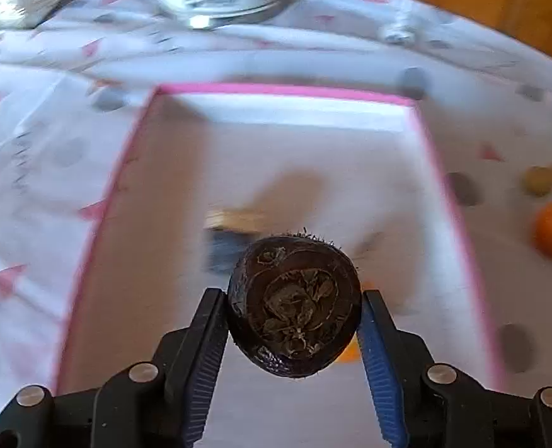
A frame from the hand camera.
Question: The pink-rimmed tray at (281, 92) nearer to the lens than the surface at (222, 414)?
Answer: nope

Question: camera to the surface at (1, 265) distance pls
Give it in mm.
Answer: 192 millimetres

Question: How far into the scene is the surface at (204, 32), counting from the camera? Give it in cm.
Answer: 35.9 centimetres

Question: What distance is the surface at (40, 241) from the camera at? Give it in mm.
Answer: 206 millimetres

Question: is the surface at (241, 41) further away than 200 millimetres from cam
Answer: yep

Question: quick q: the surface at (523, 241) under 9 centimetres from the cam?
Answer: nope

